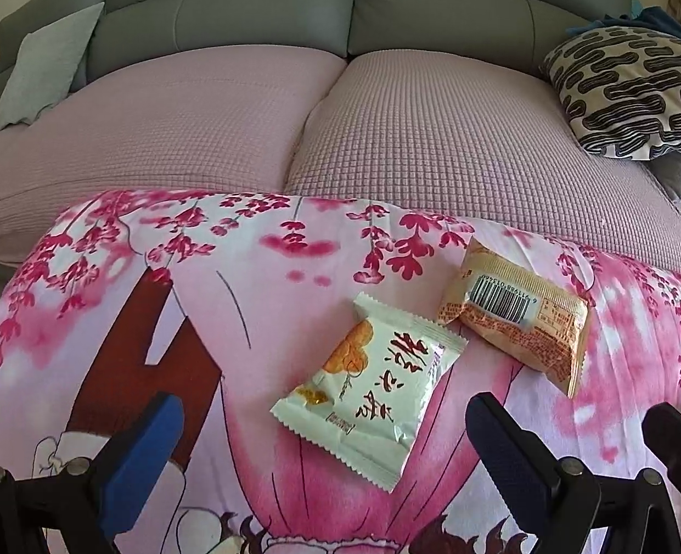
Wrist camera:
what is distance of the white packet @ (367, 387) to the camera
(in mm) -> The white packet @ (367, 387) lies at roughly 146 mm from the camera.
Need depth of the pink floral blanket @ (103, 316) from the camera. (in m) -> The pink floral blanket @ (103, 316) sits 0.172 m from the camera.
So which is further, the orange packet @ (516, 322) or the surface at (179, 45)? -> When the orange packet @ (516, 322) and the surface at (179, 45) are compared by camera distance, the farther is the surface at (179, 45).
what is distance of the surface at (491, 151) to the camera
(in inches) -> Along the camera's viewing axis, the surface at (491, 151) is 12.1 in out.
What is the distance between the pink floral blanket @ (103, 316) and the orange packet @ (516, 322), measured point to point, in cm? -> The vector from the pink floral blanket @ (103, 316) to the orange packet @ (516, 322) has a length of 23.8 cm.
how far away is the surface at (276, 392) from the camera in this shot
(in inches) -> Relative to the camera, the surface at (276, 392) sits at a depth of 6.1 in.
